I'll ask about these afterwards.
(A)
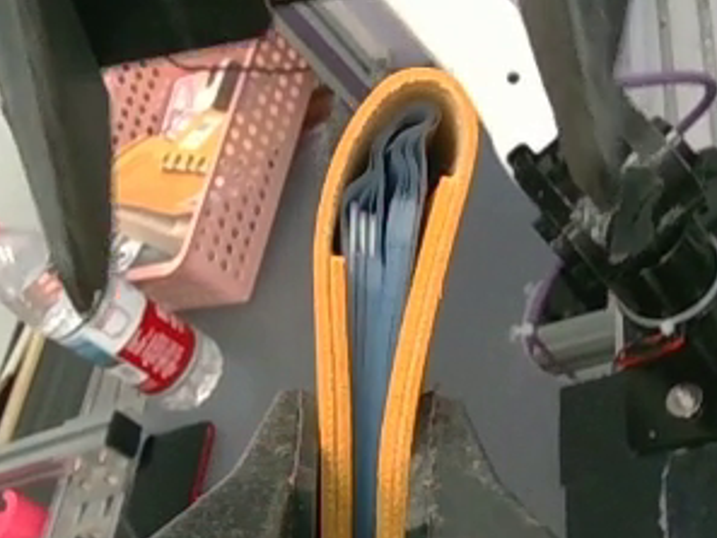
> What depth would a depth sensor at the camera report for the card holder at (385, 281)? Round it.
5 inches.
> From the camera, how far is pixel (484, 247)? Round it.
28 inches.
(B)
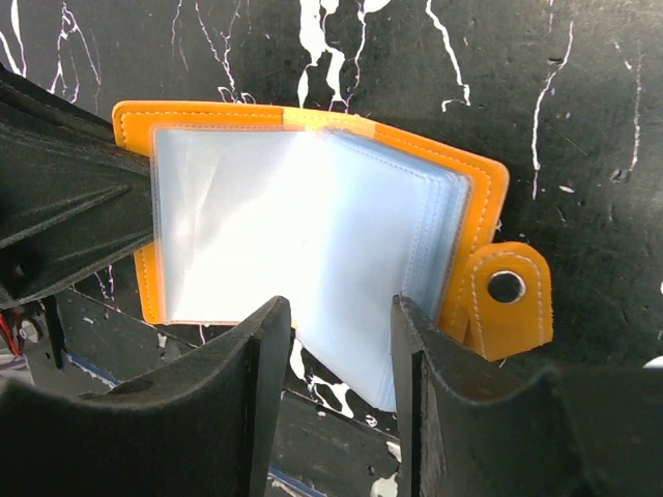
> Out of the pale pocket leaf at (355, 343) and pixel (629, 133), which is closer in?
Pixel (629, 133).
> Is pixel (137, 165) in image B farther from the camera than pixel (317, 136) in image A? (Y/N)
N.
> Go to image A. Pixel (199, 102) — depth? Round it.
39 inches.
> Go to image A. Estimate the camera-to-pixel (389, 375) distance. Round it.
5 inches.
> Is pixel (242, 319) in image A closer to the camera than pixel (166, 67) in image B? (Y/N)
N.
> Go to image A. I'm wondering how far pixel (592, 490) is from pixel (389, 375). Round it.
18 inches.
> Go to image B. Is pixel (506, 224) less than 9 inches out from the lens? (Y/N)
Y.
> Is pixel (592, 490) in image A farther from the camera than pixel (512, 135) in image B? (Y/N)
Y.
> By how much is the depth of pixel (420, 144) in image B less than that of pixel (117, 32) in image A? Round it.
3 inches.
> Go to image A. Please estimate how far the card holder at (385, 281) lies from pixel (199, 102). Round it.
35 inches.
